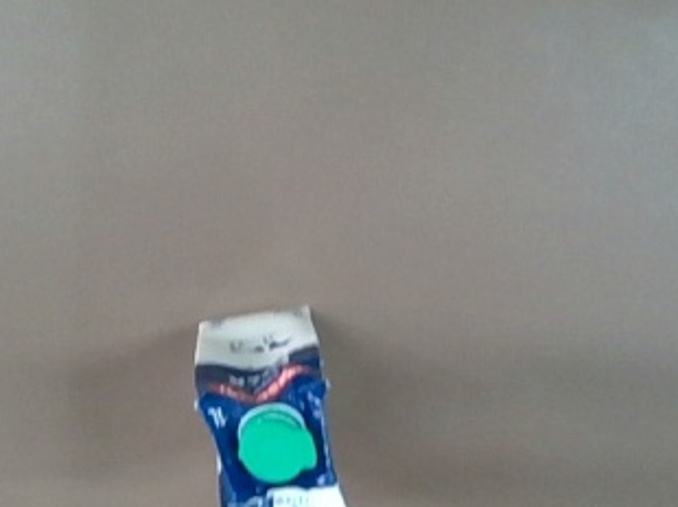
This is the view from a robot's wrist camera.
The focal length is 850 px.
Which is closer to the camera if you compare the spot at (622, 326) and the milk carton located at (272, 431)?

The milk carton located at (272, 431)

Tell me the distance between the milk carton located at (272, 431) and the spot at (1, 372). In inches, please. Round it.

10 inches

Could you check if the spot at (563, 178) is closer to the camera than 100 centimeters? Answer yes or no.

Yes

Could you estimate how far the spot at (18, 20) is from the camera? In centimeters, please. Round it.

52 centimeters

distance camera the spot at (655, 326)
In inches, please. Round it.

23 inches

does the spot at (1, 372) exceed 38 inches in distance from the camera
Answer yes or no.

No

